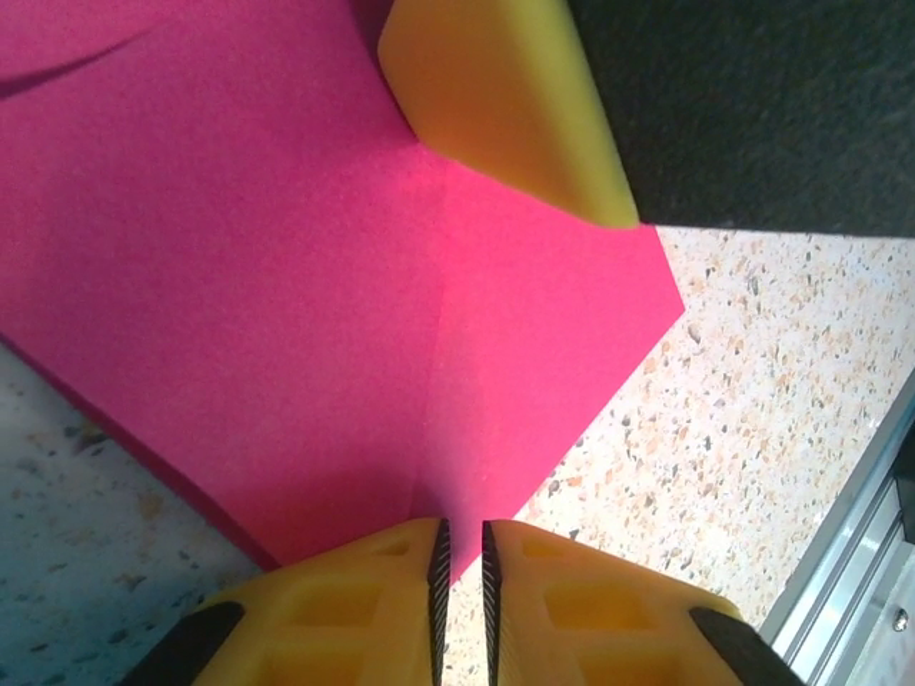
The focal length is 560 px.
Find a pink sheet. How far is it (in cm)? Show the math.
Location: (345, 336)
Edges: (67, 76), (548, 471)
Apparent span = √((548 − 67)² + (471 − 76)²) = 622 px
True span ≈ 9.3 cm
Distance from the camera = focal length × true span ÷ apparent span = 560 × 9.3 ÷ 622 = 8.4 cm
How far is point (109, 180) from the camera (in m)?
0.060
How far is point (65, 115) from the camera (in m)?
0.057
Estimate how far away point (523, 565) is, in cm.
7.2
